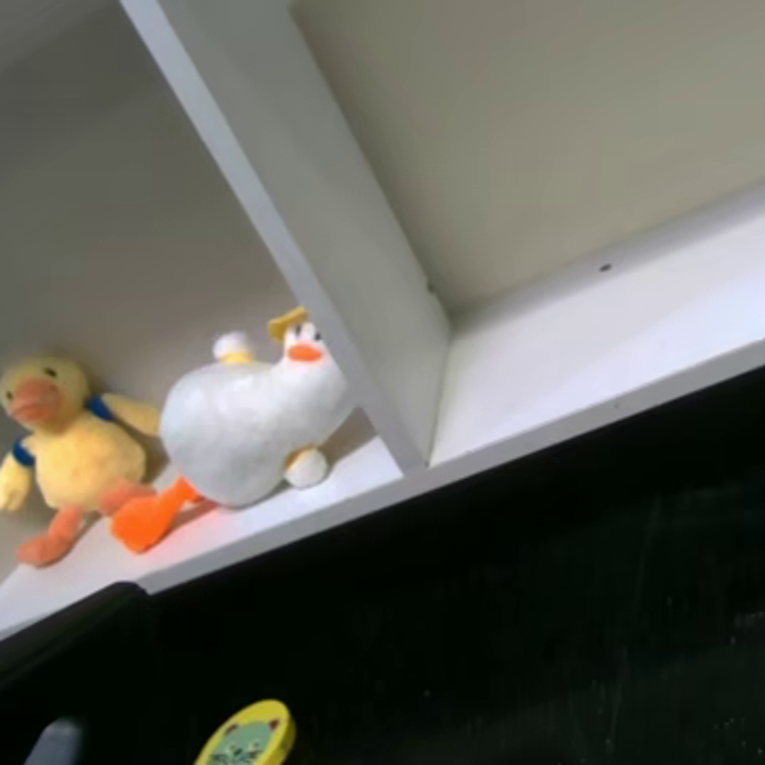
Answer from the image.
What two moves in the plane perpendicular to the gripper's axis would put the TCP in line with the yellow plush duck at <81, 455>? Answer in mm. Left 265 mm, then down 174 mm
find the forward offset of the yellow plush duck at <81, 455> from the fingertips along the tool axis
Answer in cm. 29.1 cm
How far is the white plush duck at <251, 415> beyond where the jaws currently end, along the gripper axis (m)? 0.223 m
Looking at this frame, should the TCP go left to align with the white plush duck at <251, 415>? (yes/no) Yes
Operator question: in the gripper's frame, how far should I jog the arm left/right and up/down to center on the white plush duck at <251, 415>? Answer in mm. Left 121 mm, then down 101 mm
